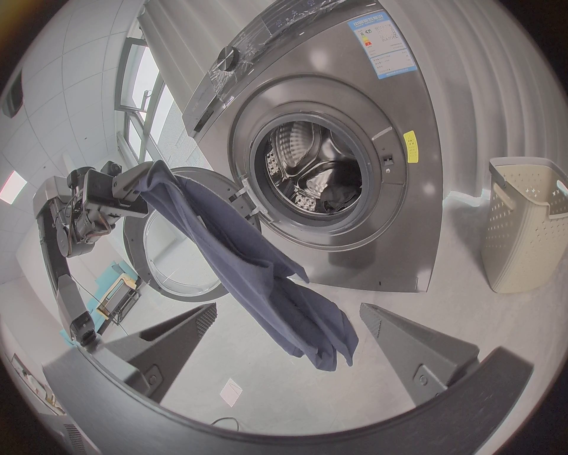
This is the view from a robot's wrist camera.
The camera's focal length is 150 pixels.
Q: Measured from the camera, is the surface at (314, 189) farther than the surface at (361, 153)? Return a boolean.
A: True
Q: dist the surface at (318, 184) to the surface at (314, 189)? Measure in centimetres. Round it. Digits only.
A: 3
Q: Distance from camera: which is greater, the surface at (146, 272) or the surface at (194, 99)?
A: surface at (146, 272)
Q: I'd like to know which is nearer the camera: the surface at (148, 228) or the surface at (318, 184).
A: surface at (148, 228)
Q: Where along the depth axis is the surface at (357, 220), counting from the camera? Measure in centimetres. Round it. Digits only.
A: 35
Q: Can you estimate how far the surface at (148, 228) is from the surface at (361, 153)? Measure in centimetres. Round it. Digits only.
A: 56
